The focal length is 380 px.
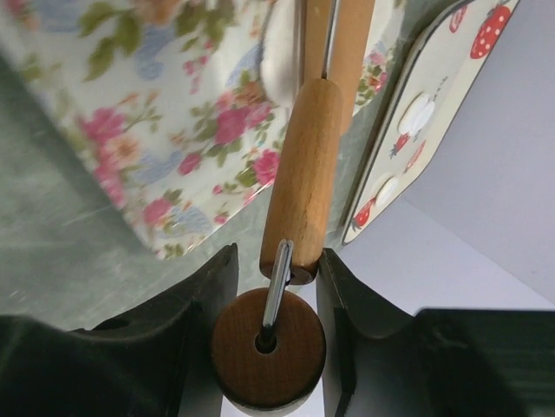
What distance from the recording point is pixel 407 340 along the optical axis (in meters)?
0.04

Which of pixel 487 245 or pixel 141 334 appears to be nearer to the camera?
pixel 141 334

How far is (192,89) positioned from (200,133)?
1.05 inches

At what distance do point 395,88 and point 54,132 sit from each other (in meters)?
0.31

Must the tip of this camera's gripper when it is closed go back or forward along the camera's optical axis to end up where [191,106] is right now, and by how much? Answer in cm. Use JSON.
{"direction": "forward", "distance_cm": 2.4}

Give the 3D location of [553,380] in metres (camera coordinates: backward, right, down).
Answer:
(-0.030, 0.023, 0.014)

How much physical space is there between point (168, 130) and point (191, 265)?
13.0 cm

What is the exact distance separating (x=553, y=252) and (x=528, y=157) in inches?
7.21

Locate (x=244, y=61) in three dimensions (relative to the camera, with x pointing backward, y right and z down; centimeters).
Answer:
(-18.1, -1.6, -7.1)

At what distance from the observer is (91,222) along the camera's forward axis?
177 millimetres

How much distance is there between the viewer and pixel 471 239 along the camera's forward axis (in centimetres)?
74.0

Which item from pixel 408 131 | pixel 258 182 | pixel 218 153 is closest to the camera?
pixel 218 153

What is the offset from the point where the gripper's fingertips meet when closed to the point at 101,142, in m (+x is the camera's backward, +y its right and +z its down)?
(-0.001, -0.070, -0.044)

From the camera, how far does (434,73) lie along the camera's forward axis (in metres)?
0.41

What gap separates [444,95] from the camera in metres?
0.52

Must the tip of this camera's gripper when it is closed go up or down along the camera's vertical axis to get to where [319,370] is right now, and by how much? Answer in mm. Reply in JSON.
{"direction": "down", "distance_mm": 22}

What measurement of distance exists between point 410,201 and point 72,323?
2.346 feet

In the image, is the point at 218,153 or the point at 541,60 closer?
the point at 218,153

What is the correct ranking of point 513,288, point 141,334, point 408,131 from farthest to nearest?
point 513,288 > point 408,131 > point 141,334

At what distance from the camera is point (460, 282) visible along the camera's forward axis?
0.69 m

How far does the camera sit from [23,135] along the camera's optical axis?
0.13 metres

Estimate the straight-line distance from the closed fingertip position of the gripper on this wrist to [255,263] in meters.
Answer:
0.22

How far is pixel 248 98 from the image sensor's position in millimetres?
200

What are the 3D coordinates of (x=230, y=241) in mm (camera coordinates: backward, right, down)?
(-299, -37, 26)

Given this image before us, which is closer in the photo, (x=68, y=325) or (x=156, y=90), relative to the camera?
(x=156, y=90)

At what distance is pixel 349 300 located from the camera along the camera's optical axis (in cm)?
8.7

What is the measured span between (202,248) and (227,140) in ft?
0.31
